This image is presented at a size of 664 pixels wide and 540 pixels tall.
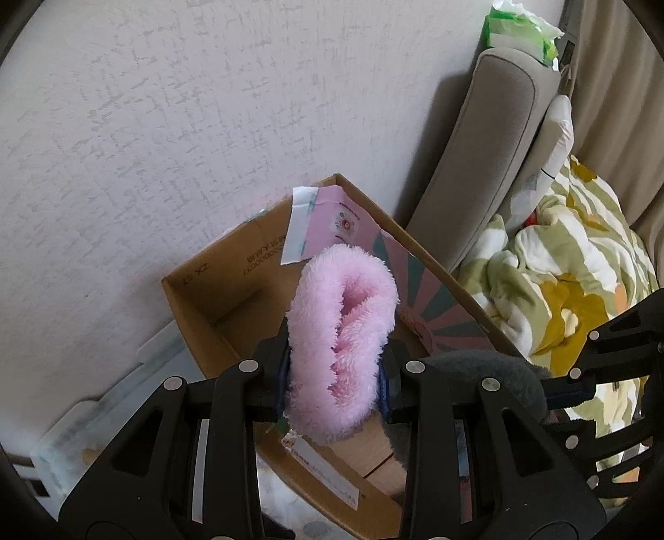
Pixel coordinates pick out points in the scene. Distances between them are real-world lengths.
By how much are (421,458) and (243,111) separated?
0.18 meters

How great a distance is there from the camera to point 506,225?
1.691 ft

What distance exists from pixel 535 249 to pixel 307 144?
22.08 inches

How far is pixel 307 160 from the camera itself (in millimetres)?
202

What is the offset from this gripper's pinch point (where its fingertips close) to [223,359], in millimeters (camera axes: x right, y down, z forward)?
(-85, 42, 44)

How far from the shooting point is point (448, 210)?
1.284 ft

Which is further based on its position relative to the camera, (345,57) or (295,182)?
(295,182)

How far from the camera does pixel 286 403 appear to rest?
0.249ft

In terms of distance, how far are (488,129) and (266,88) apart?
288 millimetres

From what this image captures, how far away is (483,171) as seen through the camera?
306 millimetres

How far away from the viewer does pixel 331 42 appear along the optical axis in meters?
0.13

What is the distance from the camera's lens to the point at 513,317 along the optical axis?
0.38 metres

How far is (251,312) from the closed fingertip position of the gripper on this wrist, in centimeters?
13.5

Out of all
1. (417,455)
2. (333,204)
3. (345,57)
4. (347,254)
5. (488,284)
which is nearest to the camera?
(417,455)

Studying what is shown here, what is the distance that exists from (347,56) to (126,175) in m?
0.17

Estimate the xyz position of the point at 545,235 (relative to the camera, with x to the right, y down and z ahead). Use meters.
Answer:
(0.504, -0.059, 0.449)

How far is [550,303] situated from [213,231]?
0.64 meters

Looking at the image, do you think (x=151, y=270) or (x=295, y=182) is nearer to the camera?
(x=151, y=270)

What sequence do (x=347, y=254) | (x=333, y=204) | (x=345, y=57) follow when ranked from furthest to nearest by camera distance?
(x=333, y=204) → (x=345, y=57) → (x=347, y=254)

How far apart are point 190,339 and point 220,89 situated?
0.15 meters

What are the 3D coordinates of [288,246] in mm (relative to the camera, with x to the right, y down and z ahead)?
(-40, -12, 229)

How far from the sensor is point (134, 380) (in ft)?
0.59

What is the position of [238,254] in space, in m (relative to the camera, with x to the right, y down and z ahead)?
(-0.077, -0.004, 0.199)

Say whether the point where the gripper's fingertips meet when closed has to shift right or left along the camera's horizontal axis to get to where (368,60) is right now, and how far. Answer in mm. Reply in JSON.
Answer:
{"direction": "right", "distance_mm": 29}

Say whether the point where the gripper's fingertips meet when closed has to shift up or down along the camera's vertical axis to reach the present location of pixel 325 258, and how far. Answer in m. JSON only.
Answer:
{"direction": "up", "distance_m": 0.036}

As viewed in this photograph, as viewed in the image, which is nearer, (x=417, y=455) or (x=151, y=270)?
(x=417, y=455)

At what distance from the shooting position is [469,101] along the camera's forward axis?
259mm
